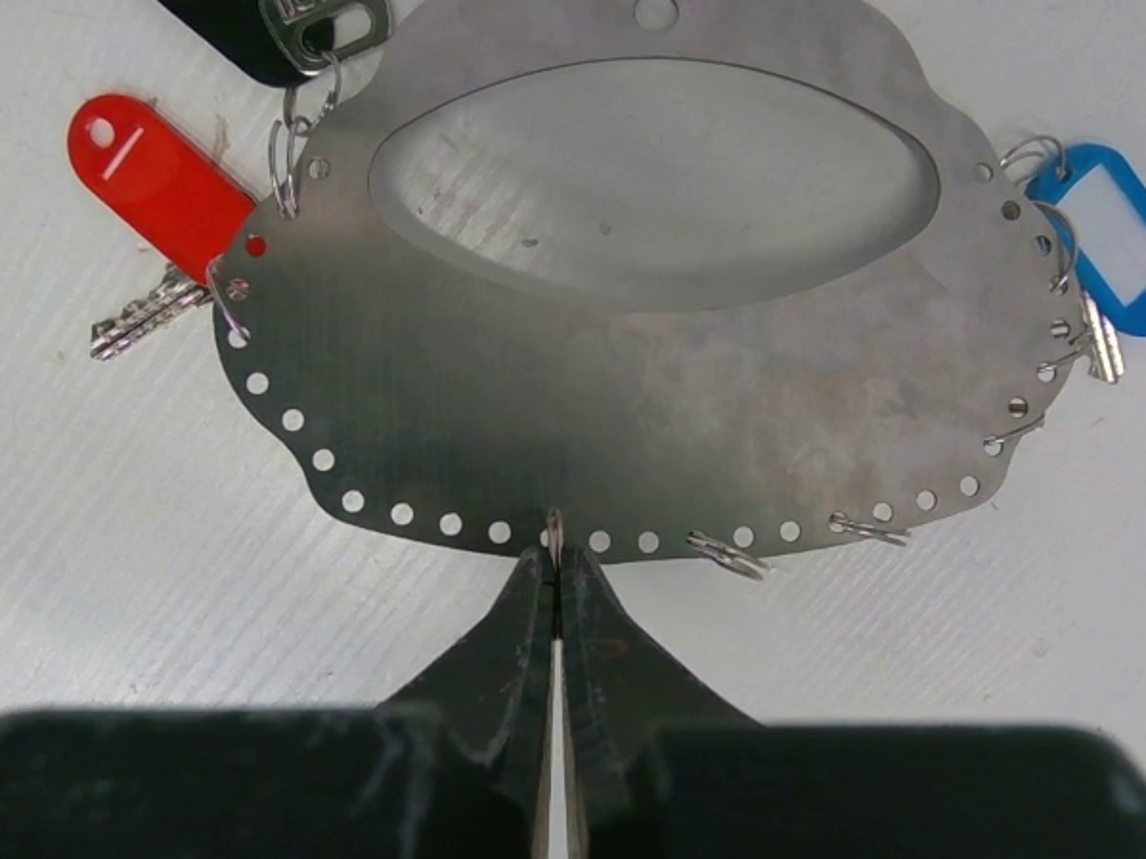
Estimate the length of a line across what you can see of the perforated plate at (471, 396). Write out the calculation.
Physical span ~ 17.0 cm
Opposite edges: (226, 280), (1049, 280)
Span in the image = 1049 - 226 = 823 px
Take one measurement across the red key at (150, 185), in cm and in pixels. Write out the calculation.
Physical span ~ 2.2 cm
Opposite edges: (123, 216), (189, 144)
Span in the image = sqrt((189 - 123)**2 + (216 - 144)**2) = 98 px
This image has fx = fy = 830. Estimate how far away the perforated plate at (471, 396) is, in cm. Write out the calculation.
Depth = focal length * physical span / span in the image = 830 * 17.0 / 823 = 17.1 cm
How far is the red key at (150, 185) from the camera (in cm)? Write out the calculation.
Depth = focal length * physical span / span in the image = 830 * 2.2 / 98 = 18.6 cm
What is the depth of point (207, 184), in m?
0.178
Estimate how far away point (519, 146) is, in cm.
18.0
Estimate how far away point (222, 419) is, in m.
0.197
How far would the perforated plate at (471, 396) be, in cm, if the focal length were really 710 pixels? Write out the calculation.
Depth = focal length * physical span / span in the image = 710 * 17.0 / 823 = 14.7 cm
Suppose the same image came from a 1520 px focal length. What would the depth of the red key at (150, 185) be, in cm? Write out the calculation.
Depth = focal length * physical span / span in the image = 1520 * 2.2 / 98 = 34.1 cm
